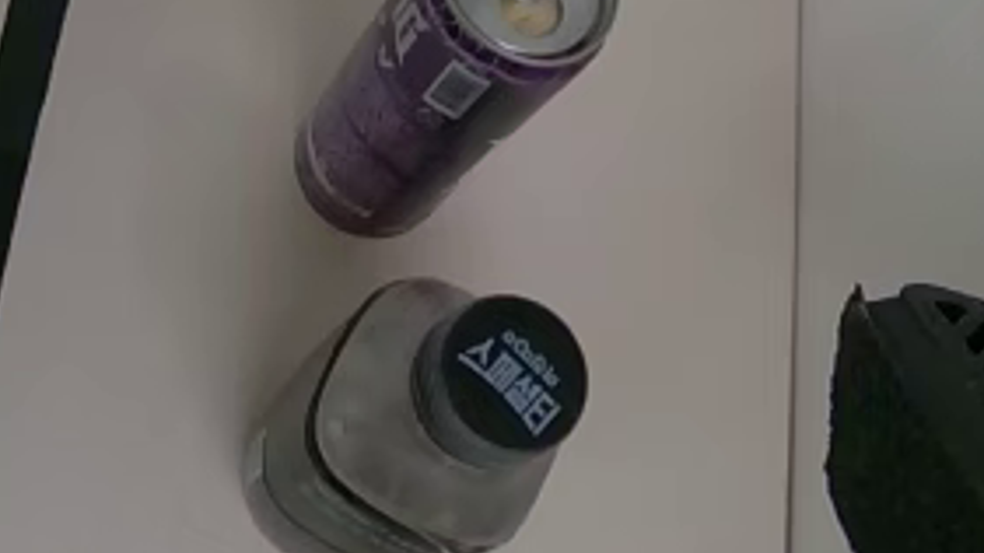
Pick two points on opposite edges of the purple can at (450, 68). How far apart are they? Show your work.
Real size ≈ 5.2 cm
Edge pixels: (375, 16), (522, 117)
Apparent size = √((522 − 375)² + (117 − 16)²) = 178 px
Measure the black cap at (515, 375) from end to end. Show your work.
Real size ≈ 3.7 cm
Edge pixels: (456, 316), (568, 428)
Apparent size = √((568 − 456)² + (428 − 316)²) = 158 px
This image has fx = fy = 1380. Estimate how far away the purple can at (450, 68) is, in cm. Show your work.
Distance = focal length × real size ÷ apparent size = 1380 × 5.2 ÷ 178 = 40.3 cm
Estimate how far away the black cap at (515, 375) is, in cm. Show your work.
Distance = focal length × real size ÷ apparent size = 1380 × 3.7 ÷ 158 = 32.3 cm
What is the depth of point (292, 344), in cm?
47.9
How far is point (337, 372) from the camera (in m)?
0.357
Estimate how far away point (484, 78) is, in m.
0.378
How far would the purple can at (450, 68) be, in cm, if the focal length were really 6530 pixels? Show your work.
Distance = focal length × real size ÷ apparent size = 6530 × 5.2 ÷ 178 = 190.8 cm
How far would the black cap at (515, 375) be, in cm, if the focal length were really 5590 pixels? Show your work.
Distance = focal length × real size ÷ apparent size = 5590 × 3.7 ÷ 158 = 130.9 cm
